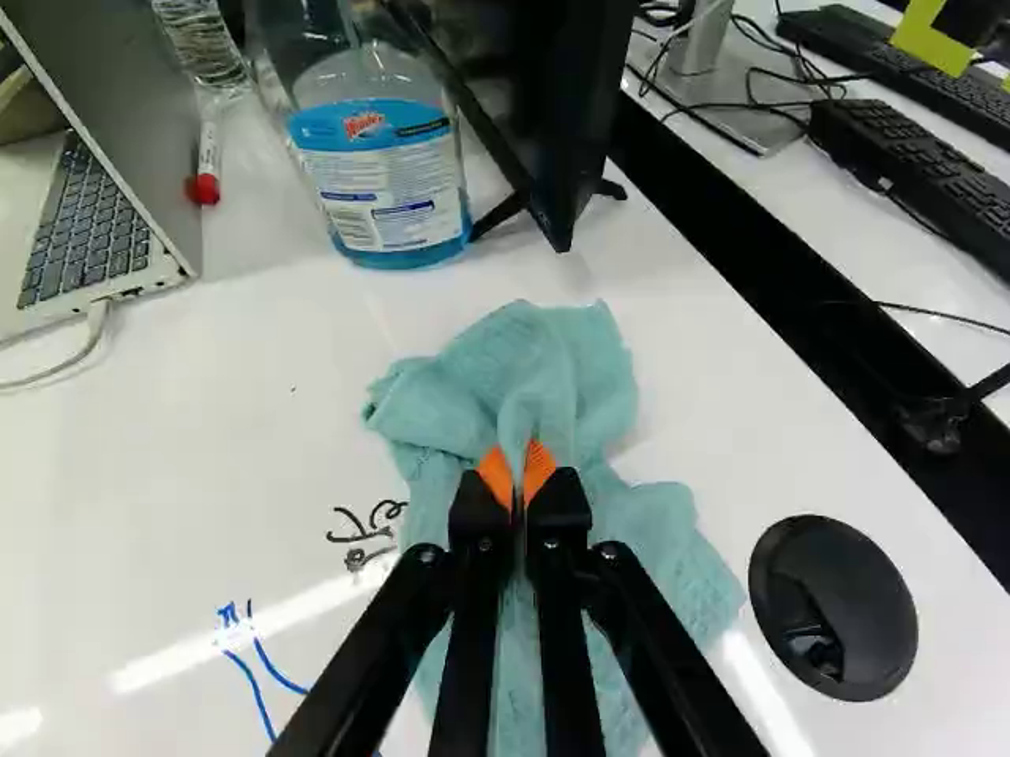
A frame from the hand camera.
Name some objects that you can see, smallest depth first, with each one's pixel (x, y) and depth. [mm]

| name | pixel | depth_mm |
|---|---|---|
| black monitor | [538, 82] | 206 |
| clear plastic bottle | [377, 136] | 221 |
| white charging cable | [98, 311] | 273 |
| red marker | [204, 188] | 339 |
| clear plastic bottle | [204, 46] | 396 |
| silver monitor stand | [710, 63] | 430 |
| black cable | [810, 73] | 430 |

